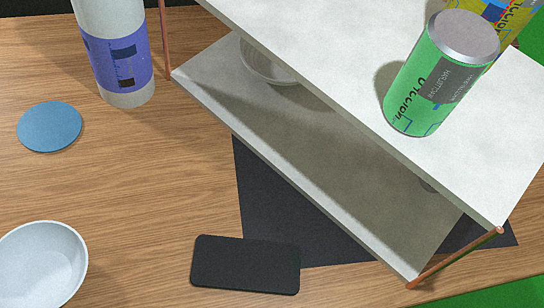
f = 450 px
1. From this vantage point, how far off is the can at (x=440, y=70) (mm)? Roughly is fine. Leave out the unit.
393
2. From the spot at pixel (x=340, y=122), how far is the can at (x=440, y=70) (mm)? Roughly is fine. Leave out the unit.
351
3. What is the distance between the camera and the phone at (x=246, y=265) (mm)? Roughly is fine. Leave out the unit.
607
4. Tell me the distance from the viewpoint to the bowl at (x=41, y=265). Use mm. Roughly is fine. Leave out the unit.
577
5. I need to know which of the coaster at (x=49, y=127) and the spot at pixel (x=194, y=281) is farther from the camera.
coaster at (x=49, y=127)
6. is the spot at pixel (x=219, y=29) closer than 500mm to the camera
no
7. From the camera, how far is the spot at pixel (x=109, y=245) (mm)? Roughly is fine. Leave out the unit.
605
